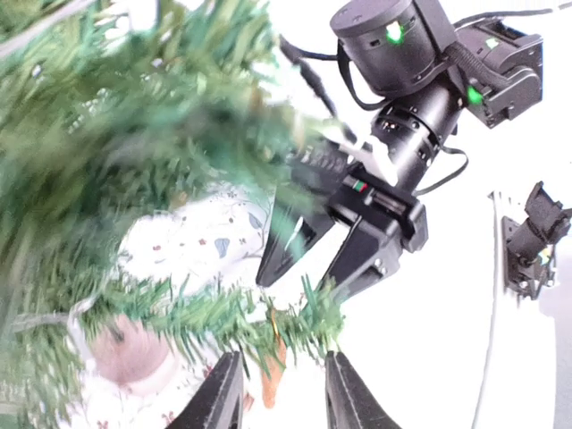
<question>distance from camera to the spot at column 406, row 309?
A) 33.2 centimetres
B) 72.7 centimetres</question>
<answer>A) 33.2 centimetres</answer>
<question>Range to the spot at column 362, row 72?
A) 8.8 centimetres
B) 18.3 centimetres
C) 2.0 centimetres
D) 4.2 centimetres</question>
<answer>B) 18.3 centimetres</answer>
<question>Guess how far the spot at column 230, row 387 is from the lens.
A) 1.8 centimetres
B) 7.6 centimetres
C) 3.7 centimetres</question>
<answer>B) 7.6 centimetres</answer>
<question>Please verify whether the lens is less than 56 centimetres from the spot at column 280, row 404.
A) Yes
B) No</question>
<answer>A) Yes</answer>
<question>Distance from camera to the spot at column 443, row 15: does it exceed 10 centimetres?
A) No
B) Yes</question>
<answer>B) Yes</answer>
